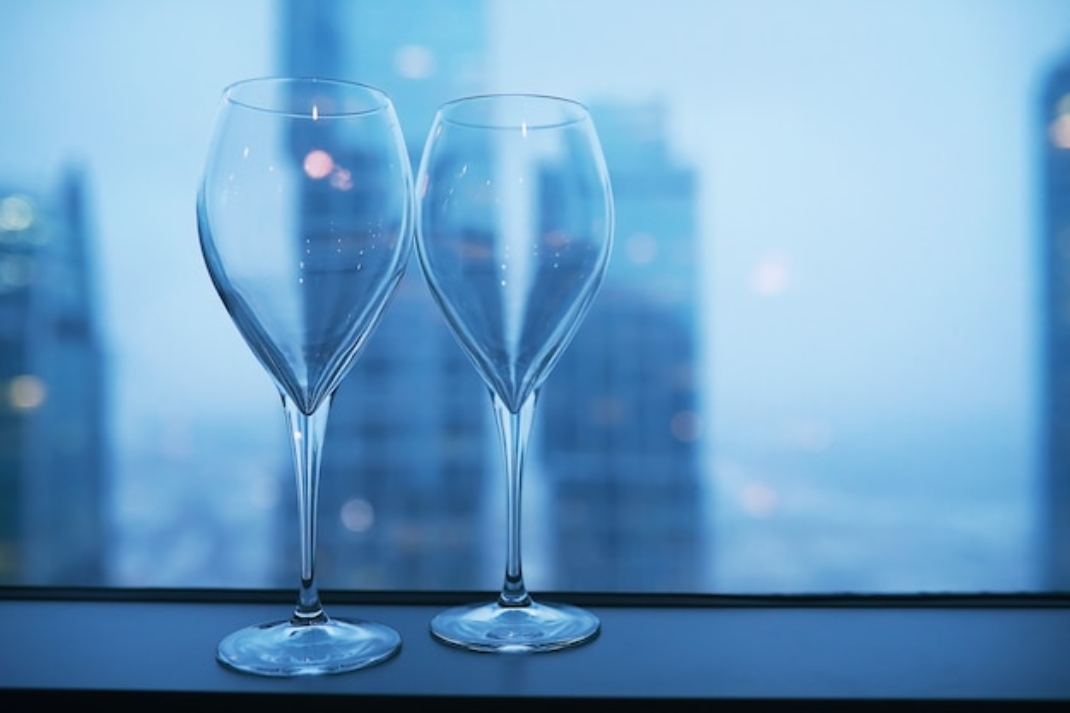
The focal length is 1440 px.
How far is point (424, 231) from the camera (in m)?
0.57
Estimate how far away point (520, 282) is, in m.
0.56
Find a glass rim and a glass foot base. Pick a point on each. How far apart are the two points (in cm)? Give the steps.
Glass rim: at (288, 108), depth: about 56.3 cm
Glass foot base: at (308, 647), depth: about 55.0 cm
Gap across the image: about 20.8 cm
Depth gap = 56.3 - 55.0 = 1.3 cm
Total distance = sqrt(gap across the image^2 + depth gap^2) = sqrt(20.8^2 + 1.3^2) = 20.8 cm
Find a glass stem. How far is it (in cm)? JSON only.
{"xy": [306, 500], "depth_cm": 56.7}
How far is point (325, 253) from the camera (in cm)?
53.7
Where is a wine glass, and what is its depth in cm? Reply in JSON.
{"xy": [305, 298], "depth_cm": 53.5}
